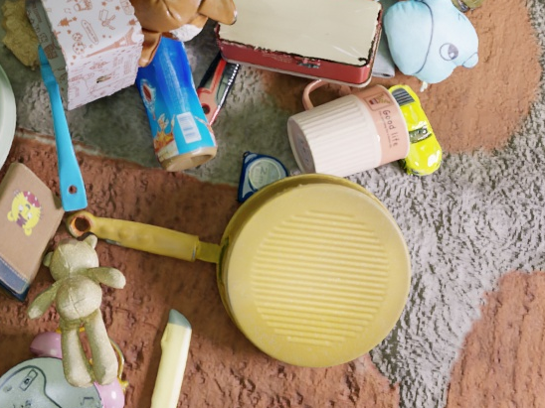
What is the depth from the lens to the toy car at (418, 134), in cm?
101.4
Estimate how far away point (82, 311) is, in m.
0.865
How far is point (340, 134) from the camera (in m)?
0.945
